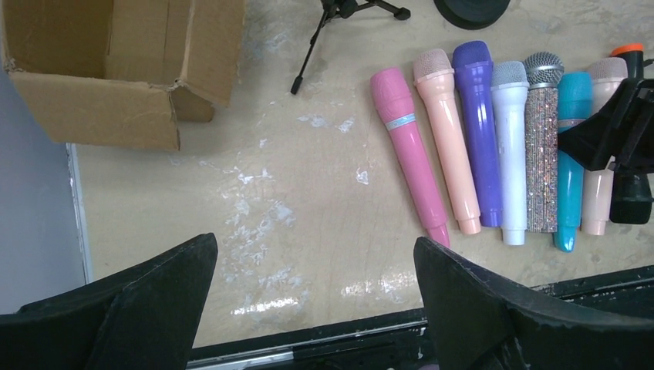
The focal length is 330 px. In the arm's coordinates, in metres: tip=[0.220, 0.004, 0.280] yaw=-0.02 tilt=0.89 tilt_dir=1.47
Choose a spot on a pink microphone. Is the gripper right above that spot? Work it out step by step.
Pink microphone: at (391, 94)
Going straight down, the gripper lands at: (300, 215)
Error right in the image: about 0.103 m
Error up in the image: about 0.144 m
Image right, in the arm's axes = (cos(yaw), sin(yaw)) = (cos(-0.02), sin(-0.02)) = (1.000, -0.020)
Image up, in the arm's axes = (-sin(yaw), cos(yaw)) = (0.020, 1.000)
Move = error right * image right + error up * image up = 0.103 * (1.000, -0.020) + 0.144 * (0.020, 1.000) = (0.106, 0.142) m
Goal = tip + move = (0.220, 0.004) + (0.106, 0.142) = (0.326, 0.146) m
Length of the move = sqrt(0.106^2 + 0.142^2) = 0.177 m
Lined up (within 0.02 m)? 0.177 >= 0.02, so no
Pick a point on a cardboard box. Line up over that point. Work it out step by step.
Cardboard box: at (121, 65)
Going straight down, the gripper lands at: (300, 215)
Error right in the image: about -0.215 m
Error up in the image: about 0.176 m
Image right, in the arm's axes = (cos(yaw), sin(yaw)) = (cos(-0.02), sin(-0.02)) = (1.000, -0.020)
Image up, in the arm's axes = (-sin(yaw), cos(yaw)) = (0.020, 1.000)
Move = error right * image right + error up * image up = -0.215 * (1.000, -0.020) + 0.176 * (0.020, 1.000) = (-0.211, 0.180) m
Goal = tip + move = (0.220, 0.004) + (-0.211, 0.180) = (0.009, 0.184) m
Length of the move = sqrt((-0.211)^2 + 0.180^2) = 0.277 m
Lined up before moving (within 0.02 m)? 0.277 >= 0.02, so no
